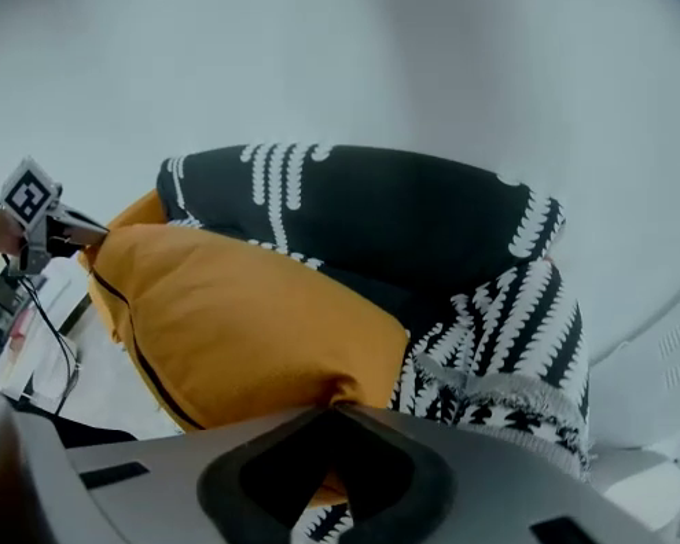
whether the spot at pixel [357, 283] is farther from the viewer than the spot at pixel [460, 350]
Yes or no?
yes
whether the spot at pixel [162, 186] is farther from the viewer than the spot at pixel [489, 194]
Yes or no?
yes
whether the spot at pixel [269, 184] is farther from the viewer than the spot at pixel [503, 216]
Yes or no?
yes
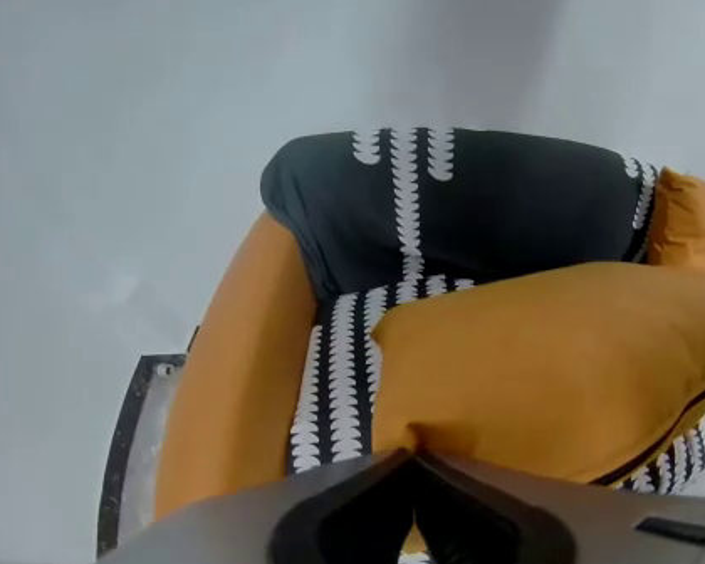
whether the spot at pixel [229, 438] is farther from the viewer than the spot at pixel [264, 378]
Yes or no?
no
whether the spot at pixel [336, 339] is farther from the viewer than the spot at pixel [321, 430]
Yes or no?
yes
